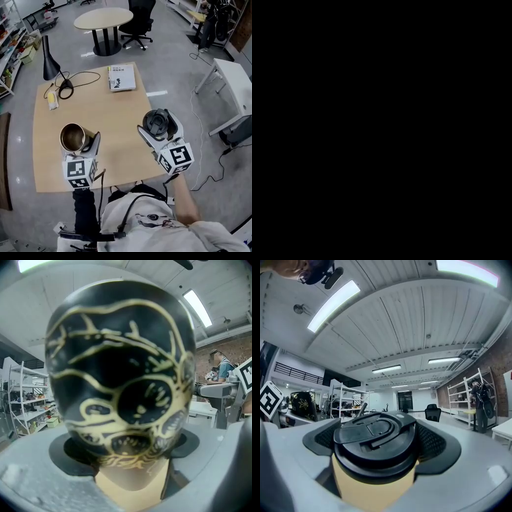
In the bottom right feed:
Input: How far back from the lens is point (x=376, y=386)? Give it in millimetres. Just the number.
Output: 4713
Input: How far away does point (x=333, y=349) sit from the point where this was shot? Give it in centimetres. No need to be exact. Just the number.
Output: 175
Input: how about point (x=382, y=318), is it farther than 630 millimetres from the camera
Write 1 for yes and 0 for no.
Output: 1
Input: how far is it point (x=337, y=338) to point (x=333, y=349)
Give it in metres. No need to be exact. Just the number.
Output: 0.51
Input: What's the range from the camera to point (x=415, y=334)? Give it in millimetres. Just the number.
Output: 1571
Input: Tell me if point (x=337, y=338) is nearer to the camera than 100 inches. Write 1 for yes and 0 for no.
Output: 1
